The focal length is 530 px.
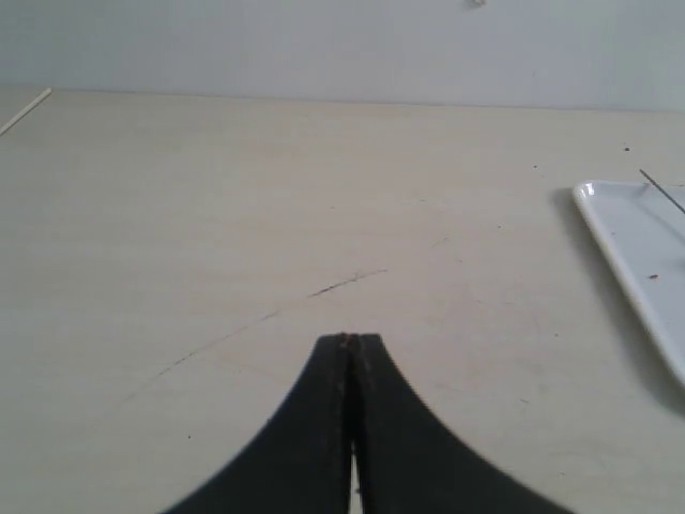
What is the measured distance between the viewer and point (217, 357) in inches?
13.28

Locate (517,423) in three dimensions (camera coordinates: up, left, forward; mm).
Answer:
(-110, -102, 307)

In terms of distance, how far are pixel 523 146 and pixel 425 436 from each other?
57.3cm

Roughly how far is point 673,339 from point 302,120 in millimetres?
435

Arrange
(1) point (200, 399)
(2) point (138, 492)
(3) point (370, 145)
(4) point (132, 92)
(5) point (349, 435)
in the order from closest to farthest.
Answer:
(5) point (349, 435)
(2) point (138, 492)
(1) point (200, 399)
(3) point (370, 145)
(4) point (132, 92)

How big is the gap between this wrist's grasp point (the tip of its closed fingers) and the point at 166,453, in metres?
0.208

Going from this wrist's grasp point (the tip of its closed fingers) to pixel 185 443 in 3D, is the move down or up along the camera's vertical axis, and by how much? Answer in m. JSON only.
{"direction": "down", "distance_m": 0.083}

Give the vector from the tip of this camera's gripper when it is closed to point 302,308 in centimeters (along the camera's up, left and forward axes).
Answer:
(-2.2, 2.9, 25.5)

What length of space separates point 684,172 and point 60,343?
1.969ft

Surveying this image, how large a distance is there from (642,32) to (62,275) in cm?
67.0

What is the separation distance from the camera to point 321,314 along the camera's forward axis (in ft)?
1.219

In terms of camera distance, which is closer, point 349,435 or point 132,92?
point 349,435

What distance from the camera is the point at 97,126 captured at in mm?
595

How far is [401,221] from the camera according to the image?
18.52 inches

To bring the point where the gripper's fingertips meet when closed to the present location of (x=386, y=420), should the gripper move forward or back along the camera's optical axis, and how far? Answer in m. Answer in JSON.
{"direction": "back", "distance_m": 0.039}

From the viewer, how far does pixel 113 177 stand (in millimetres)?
508

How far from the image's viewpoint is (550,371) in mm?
339

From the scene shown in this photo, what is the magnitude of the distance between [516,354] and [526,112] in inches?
16.49

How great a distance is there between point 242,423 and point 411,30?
0.506 m

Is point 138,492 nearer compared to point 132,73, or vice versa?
point 138,492

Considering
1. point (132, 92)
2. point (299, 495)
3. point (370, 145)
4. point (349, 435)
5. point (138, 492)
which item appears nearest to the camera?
point (299, 495)

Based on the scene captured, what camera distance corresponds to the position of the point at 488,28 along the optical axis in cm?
63.5

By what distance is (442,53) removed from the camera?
65.2 centimetres

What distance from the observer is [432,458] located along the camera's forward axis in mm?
70

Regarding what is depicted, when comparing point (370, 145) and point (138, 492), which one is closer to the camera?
point (138, 492)

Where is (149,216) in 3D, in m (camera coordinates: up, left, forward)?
(0.014, 0.165, 0.458)

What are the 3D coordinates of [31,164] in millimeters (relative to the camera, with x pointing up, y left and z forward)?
(68, 304, 523)
